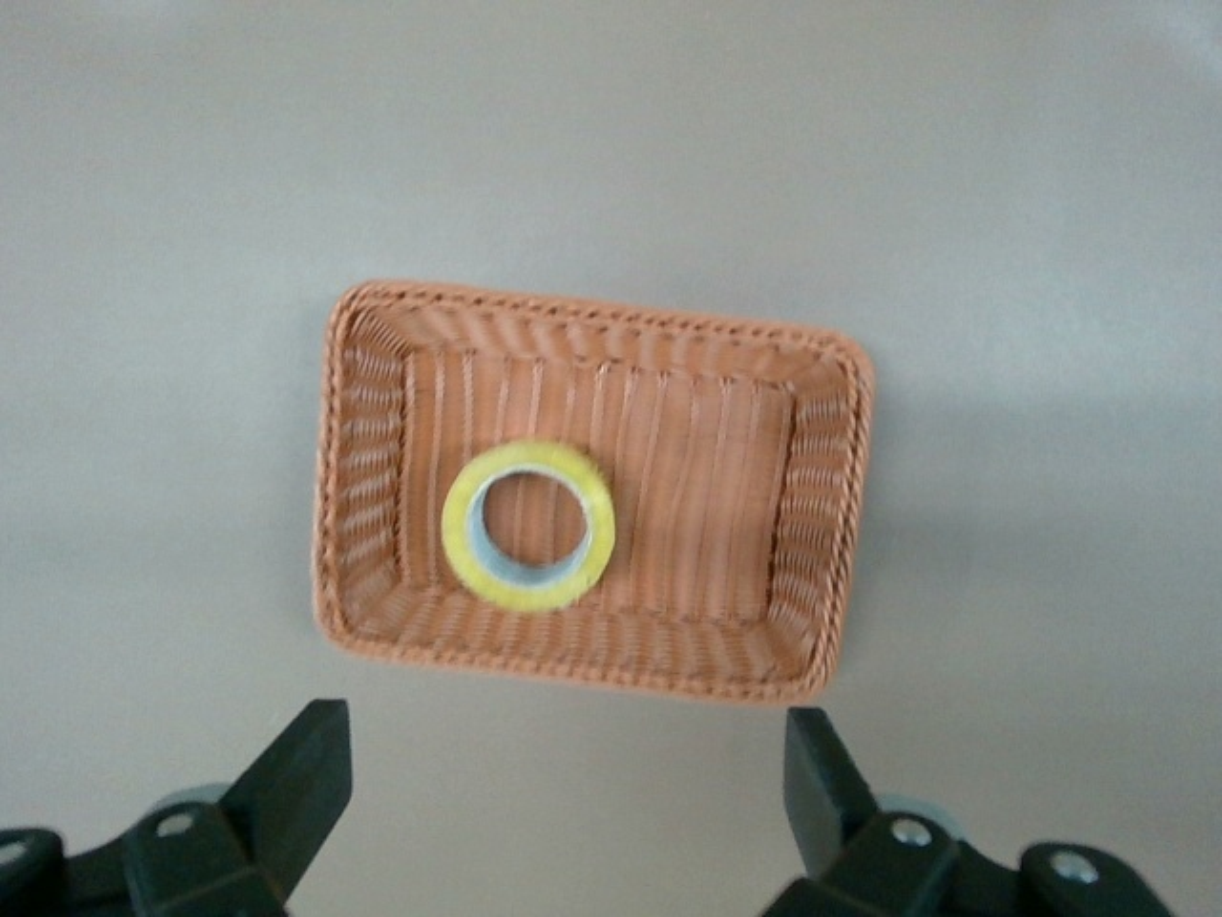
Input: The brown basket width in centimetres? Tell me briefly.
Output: Somewhere near 24.3 centimeters.
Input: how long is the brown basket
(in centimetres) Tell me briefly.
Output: That's around 34.4 centimeters.
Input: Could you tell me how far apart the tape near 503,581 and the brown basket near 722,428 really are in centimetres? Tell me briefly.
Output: Straight line: 18.4 centimeters.
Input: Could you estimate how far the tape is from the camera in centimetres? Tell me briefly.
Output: It's roughly 49.2 centimeters from the lens.
